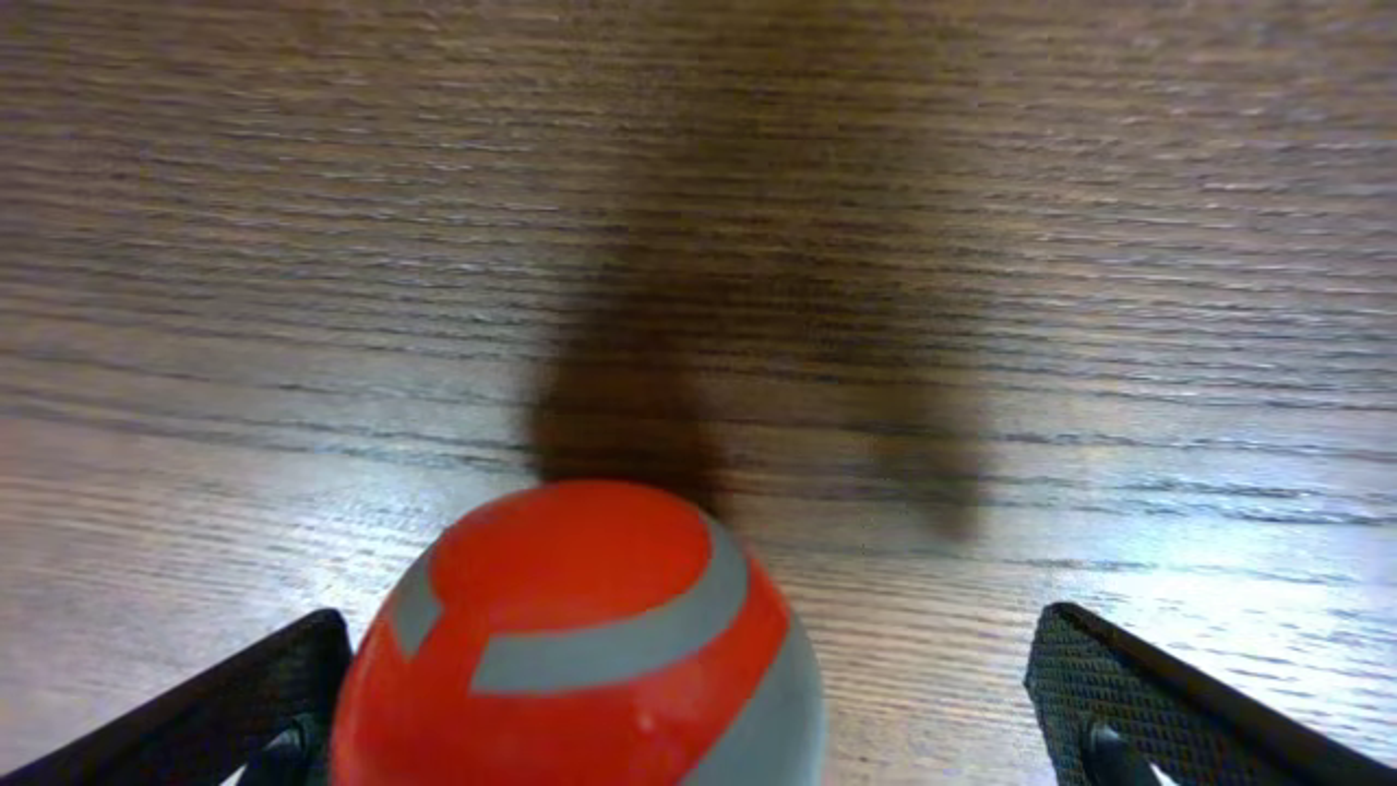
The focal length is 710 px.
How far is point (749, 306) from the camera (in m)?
0.103
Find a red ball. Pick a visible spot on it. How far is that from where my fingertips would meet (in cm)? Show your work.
Where the fingertips would meet: pixel (693, 645), depth ≈ 9.5 cm
Red ball: pixel (590, 656), depth ≈ 7.2 cm
Ahead = object depth - fingertip depth = 7.2 - 9.5 = -2.3 cm
Right of the fingertips ≈ -1.0 cm
Down from the fingertips ≈ -0.7 cm
Total distance = sqrt(ahead^2 + right^2 + down^2) = sqrt((-2.3)^2 + (-1.0)^2 + (-0.7)^2) = 2.6 cm
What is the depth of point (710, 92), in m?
0.094
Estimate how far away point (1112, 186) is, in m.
0.091
